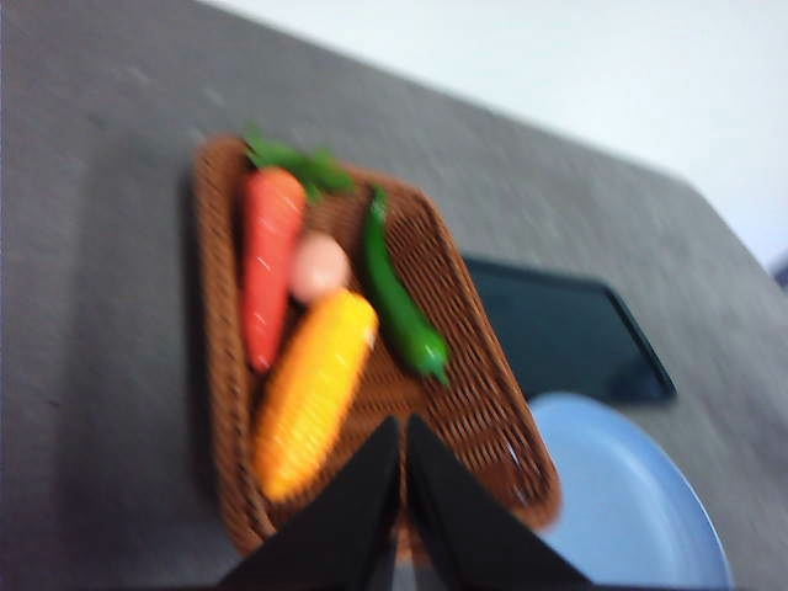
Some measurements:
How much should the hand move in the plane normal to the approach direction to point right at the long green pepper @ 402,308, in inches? left by 0.1 and down by 3.1
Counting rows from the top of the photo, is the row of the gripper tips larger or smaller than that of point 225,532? smaller
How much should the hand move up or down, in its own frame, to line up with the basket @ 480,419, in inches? down by 5.3
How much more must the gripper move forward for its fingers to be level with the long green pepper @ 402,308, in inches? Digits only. 10.5
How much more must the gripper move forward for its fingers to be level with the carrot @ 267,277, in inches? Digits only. 9.0
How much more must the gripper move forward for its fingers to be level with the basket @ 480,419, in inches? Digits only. 8.4
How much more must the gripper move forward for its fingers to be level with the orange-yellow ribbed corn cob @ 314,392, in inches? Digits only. 6.3
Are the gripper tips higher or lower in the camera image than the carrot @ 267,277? lower
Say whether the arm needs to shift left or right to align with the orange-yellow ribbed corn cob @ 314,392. left
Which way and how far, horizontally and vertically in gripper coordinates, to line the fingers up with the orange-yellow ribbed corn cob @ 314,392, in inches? left by 1.9 and down by 3.3
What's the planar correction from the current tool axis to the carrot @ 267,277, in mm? left by 86 and down by 41
